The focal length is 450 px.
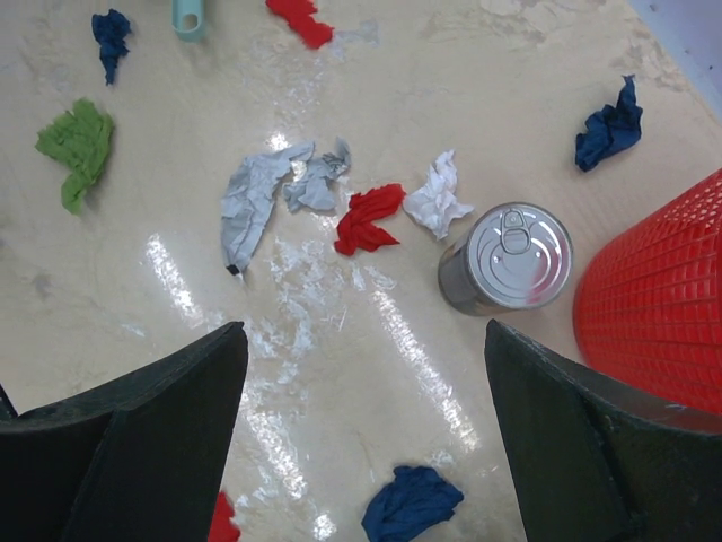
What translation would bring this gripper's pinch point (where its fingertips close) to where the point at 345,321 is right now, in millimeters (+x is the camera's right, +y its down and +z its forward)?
(-20, 21, 250)

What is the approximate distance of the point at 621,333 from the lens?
1.029 ft

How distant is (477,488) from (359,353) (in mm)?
156

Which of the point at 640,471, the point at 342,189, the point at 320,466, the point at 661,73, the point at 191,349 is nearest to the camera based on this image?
the point at 640,471

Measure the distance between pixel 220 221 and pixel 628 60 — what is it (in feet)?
1.43

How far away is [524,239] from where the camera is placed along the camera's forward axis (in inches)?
12.02

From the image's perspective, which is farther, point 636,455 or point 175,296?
point 175,296

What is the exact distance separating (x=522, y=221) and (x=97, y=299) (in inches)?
14.37

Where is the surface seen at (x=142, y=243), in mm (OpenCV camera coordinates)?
(-207, -31, 402)

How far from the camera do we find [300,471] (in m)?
0.38

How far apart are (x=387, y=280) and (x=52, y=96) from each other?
1.189 ft

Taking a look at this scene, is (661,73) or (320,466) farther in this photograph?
(661,73)

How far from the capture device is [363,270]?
15.98 inches

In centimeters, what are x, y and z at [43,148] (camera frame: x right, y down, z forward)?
(-29.0, -11.5, 38.9)

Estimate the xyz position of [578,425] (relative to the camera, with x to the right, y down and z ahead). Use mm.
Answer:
(40, 28, 84)

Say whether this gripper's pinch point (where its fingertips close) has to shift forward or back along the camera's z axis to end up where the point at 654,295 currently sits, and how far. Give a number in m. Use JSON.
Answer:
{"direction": "forward", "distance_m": 0.119}

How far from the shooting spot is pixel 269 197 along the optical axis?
40.1cm

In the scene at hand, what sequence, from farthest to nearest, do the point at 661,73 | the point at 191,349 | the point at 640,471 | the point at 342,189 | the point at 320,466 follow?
the point at 661,73 → the point at 342,189 → the point at 320,466 → the point at 191,349 → the point at 640,471

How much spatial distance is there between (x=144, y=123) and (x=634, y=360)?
0.46m

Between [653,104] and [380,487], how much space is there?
0.45 m

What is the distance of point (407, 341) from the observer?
399 mm

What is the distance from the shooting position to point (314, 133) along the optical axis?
42.1 centimetres

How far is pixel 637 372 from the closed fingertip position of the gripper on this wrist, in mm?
246

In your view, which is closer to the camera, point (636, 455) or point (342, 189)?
point (636, 455)

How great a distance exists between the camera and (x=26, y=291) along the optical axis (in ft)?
1.29

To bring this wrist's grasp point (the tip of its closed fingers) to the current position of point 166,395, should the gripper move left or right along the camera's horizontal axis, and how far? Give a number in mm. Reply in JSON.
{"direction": "left", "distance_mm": 40}

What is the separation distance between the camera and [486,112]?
1.412 ft
